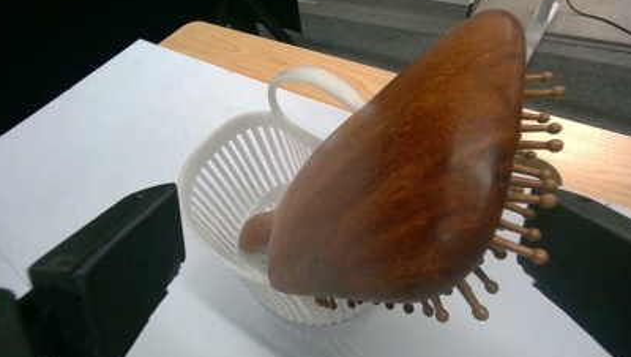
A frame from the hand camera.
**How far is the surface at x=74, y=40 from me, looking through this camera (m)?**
1.052

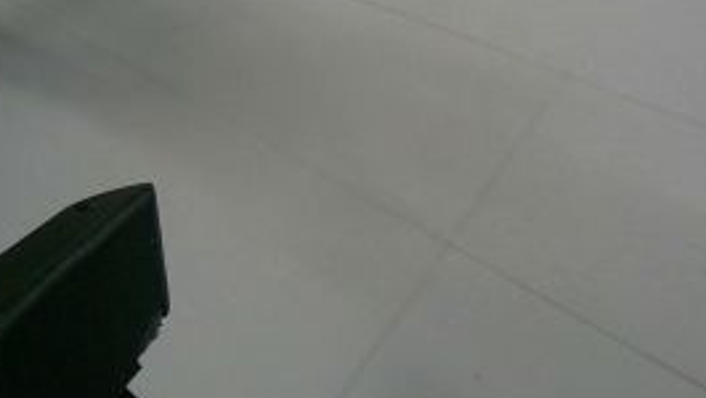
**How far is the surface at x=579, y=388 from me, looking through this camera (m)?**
0.183

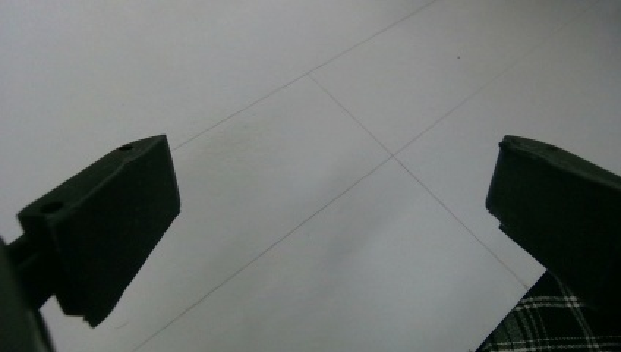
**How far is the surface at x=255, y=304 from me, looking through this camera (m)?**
0.170

